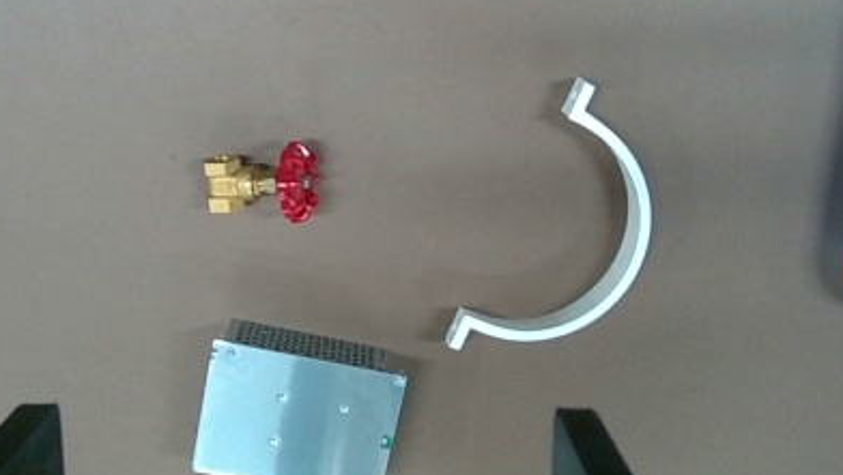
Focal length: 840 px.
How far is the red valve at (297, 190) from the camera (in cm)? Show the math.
True size ≈ 5.1 cm
Edges: (297, 142), (297, 222)
Size in pixels = 222 − 142 = 80 px
Distance from the camera = focal length × true size / size in pixels = 840 × 5.1 / 80 = 53.5 cm
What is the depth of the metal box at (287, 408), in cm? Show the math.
True size ≈ 12.9 cm
Edges: (205, 393), (395, 429)
Size in pixels = √((395 − 205)² + (429 − 393)²) = 193 px
Distance from the camera = focal length × true size / size in pixels = 840 × 12.9 / 193 = 56.1 cm
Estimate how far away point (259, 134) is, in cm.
56.0
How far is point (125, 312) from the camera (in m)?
0.584
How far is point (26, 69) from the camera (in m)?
0.553
